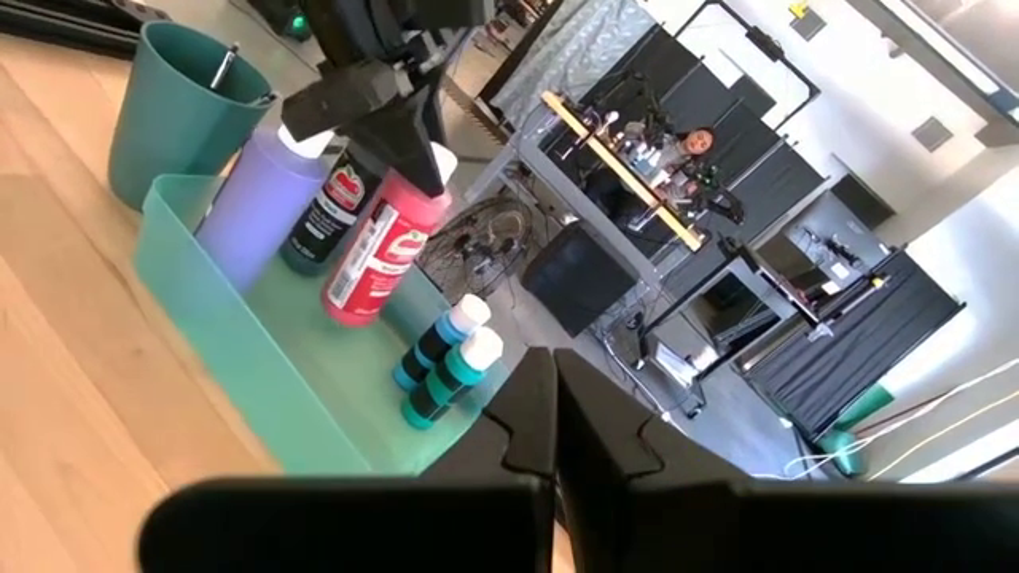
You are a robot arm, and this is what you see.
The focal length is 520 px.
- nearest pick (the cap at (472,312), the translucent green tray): translucent green tray
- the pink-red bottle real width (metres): 0.046
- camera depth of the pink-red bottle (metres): 0.362
